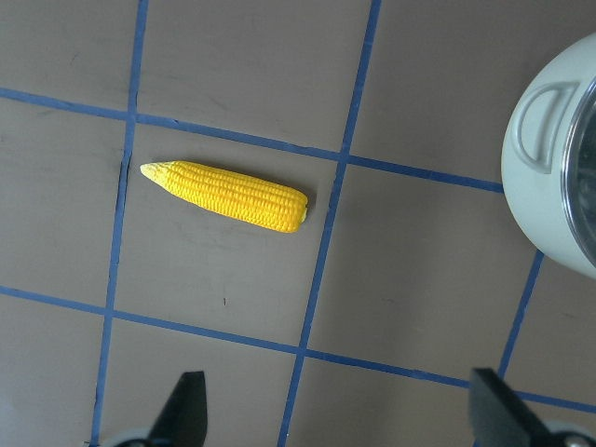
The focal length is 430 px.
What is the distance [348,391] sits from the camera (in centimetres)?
53.2

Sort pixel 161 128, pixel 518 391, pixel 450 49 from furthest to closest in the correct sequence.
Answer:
pixel 518 391 → pixel 161 128 → pixel 450 49

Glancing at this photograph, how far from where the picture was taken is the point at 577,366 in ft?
1.671

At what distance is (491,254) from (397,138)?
17.1cm

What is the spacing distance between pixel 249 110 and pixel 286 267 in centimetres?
18.4

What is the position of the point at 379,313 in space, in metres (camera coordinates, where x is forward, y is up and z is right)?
(0.510, -0.107, 0.092)

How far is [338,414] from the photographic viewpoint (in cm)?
53.9

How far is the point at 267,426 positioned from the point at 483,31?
522mm

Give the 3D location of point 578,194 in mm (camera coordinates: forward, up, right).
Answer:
(348, 23, 224)

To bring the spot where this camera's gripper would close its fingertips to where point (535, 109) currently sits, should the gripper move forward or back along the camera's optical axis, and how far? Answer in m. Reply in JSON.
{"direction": "forward", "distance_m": 0.212}

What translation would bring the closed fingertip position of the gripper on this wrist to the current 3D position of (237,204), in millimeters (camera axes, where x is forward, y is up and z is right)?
(285, 78, -79)

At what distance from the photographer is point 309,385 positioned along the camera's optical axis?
53.3 cm

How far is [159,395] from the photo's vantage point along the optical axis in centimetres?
54.7

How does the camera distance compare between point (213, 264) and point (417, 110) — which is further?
point (213, 264)

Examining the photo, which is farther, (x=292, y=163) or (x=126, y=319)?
(x=126, y=319)

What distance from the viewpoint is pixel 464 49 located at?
0.449 meters

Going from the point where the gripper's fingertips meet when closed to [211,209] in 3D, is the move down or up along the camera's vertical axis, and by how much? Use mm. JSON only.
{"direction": "up", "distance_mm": 72}

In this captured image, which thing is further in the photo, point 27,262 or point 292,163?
point 27,262

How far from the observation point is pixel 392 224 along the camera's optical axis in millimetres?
489

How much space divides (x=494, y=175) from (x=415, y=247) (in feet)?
0.380

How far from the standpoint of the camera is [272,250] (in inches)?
19.80

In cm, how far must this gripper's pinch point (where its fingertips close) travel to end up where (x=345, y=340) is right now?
37.0

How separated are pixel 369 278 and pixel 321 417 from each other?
0.627 ft

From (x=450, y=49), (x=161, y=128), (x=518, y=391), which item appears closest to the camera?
(x=450, y=49)

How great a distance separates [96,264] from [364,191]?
0.330 m

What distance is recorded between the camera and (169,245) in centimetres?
50.8

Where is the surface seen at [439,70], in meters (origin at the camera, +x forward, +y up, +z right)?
(0.454, 0.161, 0.145)
